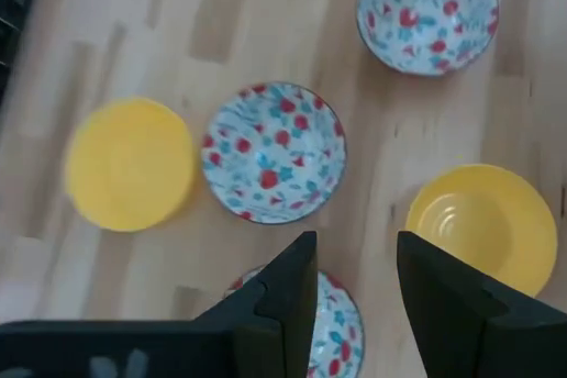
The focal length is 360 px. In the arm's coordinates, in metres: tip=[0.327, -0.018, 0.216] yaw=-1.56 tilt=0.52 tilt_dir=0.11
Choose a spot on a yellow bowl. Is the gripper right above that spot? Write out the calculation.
Yellow bowl: at (479, 213)
Spot straight below the gripper: (348, 241)
Error right in the picture ≈ 0.121 m
Error up in the picture ≈ 0.026 m
Picture right, in the arm's axes = (cos(yaw), sin(yaw)) = (cos(-1.56), sin(-1.56)) = (0.011, -1.000)
Picture up, in the arm's axes = (-sin(yaw), cos(yaw)) = (1.000, 0.011)
Move = error right × picture right + error up × picture up = 0.121 × (0.011, -1.000) + 0.026 × (1.000, 0.011) = (0.027, -0.121) m
Target = tip + move = (0.327, -0.018) + (0.027, -0.121) = (0.354, -0.139) m
Length of the move = √(0.027² + (-0.121)²) = 0.124 m
Lined up (within 0.02 m)? 0.124 ≥ 0.02, so no
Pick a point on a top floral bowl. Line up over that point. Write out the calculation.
Top floral bowl: at (274, 143)
Spot straight below the gripper: (348, 241)
Error right in the picture ≈ -0.071 m
Error up in the picture ≈ 0.092 m
Picture right, in the arm's axes = (cos(yaw), sin(yaw)) = (cos(-1.56), sin(-1.56)) = (0.011, -1.000)
Picture up, in the arm's axes = (-sin(yaw), cos(yaw)) = (1.000, 0.011)
Move = error right × picture right + error up × picture up = -0.071 × (0.011, -1.000) + 0.092 × (1.000, 0.011) = (0.091, 0.072) m
Target = tip + move = (0.327, -0.018) + (0.091, 0.072) = (0.418, 0.054) m
Length of the move = √(0.091² + 0.072²) = 0.116 m
Lined up before the move (within 0.02 m)? 0.116 ≥ 0.02, so no
